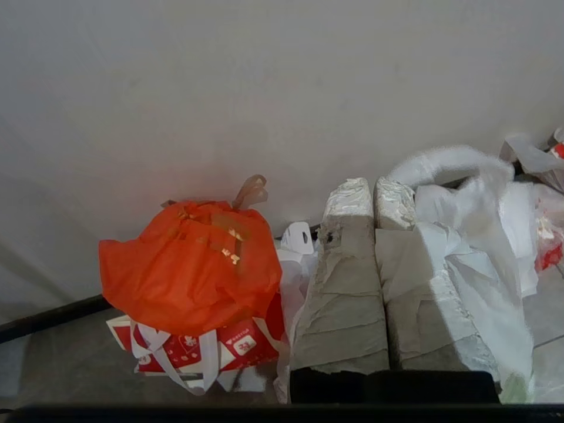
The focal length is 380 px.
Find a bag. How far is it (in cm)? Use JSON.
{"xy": [191, 277], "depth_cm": 49.8}
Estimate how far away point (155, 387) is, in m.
0.703
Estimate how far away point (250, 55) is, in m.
0.470
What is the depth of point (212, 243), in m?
0.528
